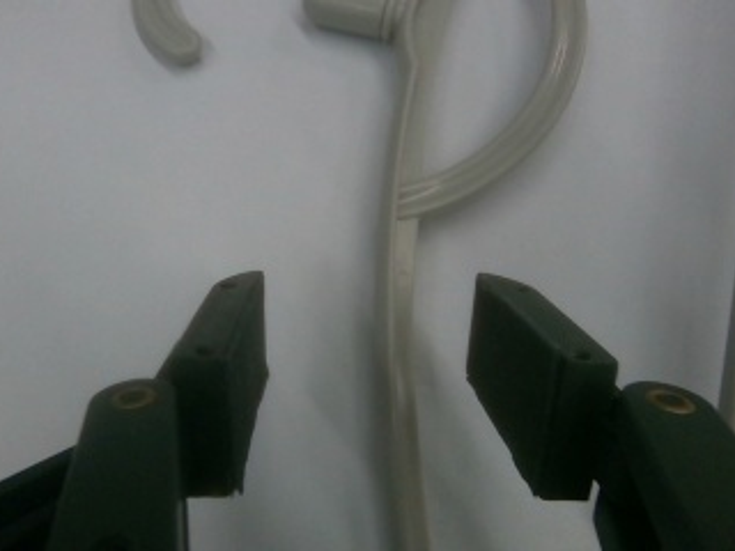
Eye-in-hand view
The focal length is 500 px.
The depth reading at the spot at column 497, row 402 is 9 centimeters.
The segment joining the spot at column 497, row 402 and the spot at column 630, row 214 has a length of 9 centimeters.
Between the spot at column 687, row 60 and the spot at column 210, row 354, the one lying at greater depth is the spot at column 687, row 60.
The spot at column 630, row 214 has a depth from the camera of 15 centimeters.
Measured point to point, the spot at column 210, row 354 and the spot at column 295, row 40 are 12 centimeters apart.
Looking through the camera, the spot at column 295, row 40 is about 15 centimeters away.
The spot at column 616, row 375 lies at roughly 7 centimeters from the camera.
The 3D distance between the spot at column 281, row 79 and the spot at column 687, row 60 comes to 13 centimeters.
